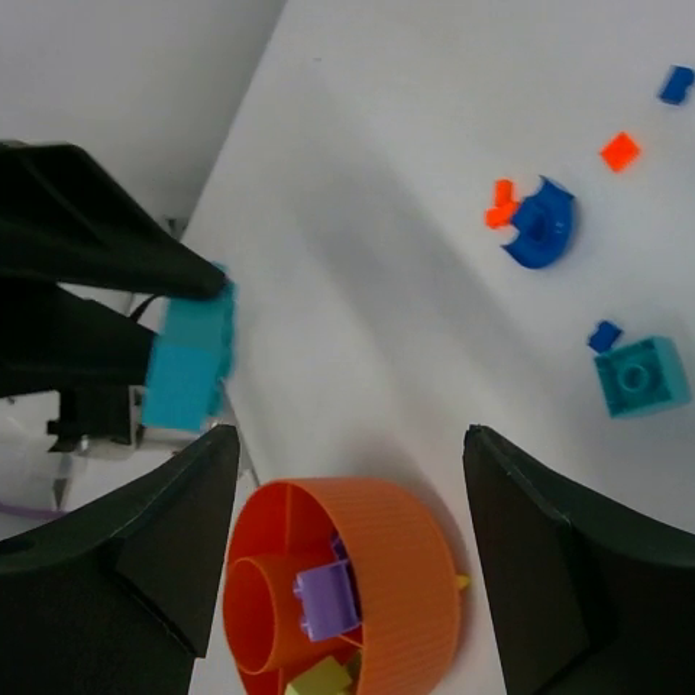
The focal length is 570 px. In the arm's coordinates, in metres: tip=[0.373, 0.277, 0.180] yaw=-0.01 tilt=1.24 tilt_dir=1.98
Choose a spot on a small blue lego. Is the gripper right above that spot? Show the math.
Small blue lego: at (684, 78)
Going straight down, the gripper lands at: (660, 446)
Offset right in the picture ≈ 0.032 m
Offset up in the picture ≈ 0.176 m
Picture right, in the arm's axes = (cos(yaw), sin(yaw)) = (cos(-0.01), sin(-0.01)) = (1.000, -0.010)
Picture up, in the arm's axes = (-sin(yaw), cos(yaw)) = (0.010, 1.000)
Move = offset right × picture right + offset up × picture up = 0.032 × (1.000, -0.010) + 0.176 × (0.010, 1.000) = (0.034, 0.176) m
Target = tip + move = (0.373, 0.277) + (0.034, 0.176) = (0.407, 0.453) m
Distance to move = √(0.034² + 0.176²) = 0.179 m
Lined up (within 0.02 m)? 0.179 ≥ 0.02, so no
